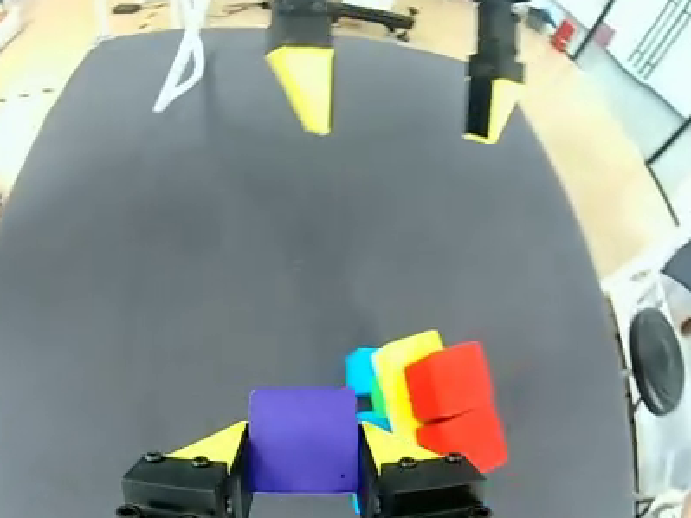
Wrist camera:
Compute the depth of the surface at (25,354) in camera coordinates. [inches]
7.9 inches.

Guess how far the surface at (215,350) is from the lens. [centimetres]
24.6 centimetres.

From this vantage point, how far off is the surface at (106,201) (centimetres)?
28.0 centimetres.

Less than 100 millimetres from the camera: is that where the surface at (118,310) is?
No.

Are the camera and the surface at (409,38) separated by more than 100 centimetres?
Yes.

